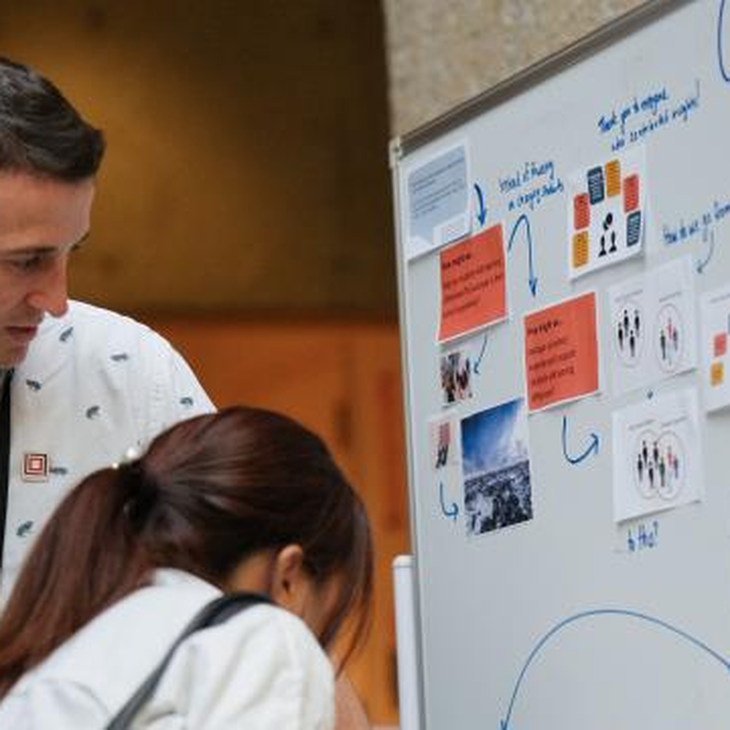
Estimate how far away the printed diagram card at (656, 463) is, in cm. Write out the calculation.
Edge pixels: (656, 395), (656, 513)
Actual size ≈ 13.2 cm
Apparent size = 513 − 395 = 118 px
Focal length ≈ 2490 px
Depth = focal length × actual size / apparent size = 2490 × 13.2 / 118 = 278.5 cm
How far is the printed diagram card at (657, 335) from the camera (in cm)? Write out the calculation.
Edge pixels: (649, 269), (651, 388)
Actual size ≈ 13.2 cm
Apparent size = √((651 − 649)² + (388 − 269)²) = 119 px
Depth = focal length × actual size / apparent size = 2490 × 13.2 / 119 = 276.2 cm
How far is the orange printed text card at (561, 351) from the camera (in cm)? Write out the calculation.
Edge pixels: (560, 301), (565, 404)
Actual size ≈ 12.2 cm
Apparent size = √((565 − 560)² + (404 − 301)²) = 103 px
Depth = focal length × actual size / apparent size = 2490 × 12.2 / 103 = 294.9 cm
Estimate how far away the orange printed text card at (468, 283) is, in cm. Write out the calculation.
Edge pixels: (499, 224), (442, 342)
Actual size ≈ 16.5 cm
Apparent size = √((499 − 442)² + (342 − 224)²) = 131 px
Depth = focal length × actual size / apparent size = 2490 × 16.5 / 131 = 313.6 cm
